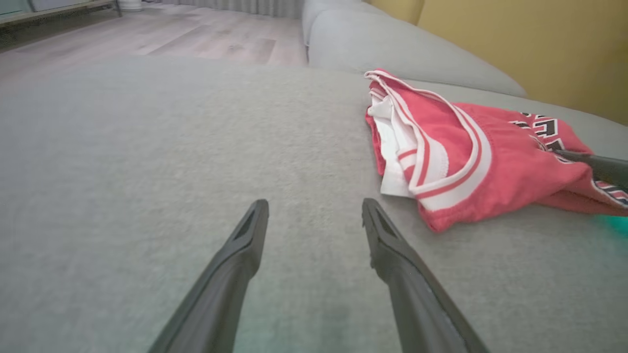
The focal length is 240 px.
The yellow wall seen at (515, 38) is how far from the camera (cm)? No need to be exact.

73 cm

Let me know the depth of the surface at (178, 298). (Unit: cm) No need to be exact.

11 cm

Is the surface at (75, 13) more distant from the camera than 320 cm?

no

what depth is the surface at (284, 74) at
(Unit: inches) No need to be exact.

13 in

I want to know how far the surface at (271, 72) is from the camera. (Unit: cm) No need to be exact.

33 cm

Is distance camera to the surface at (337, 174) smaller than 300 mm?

yes

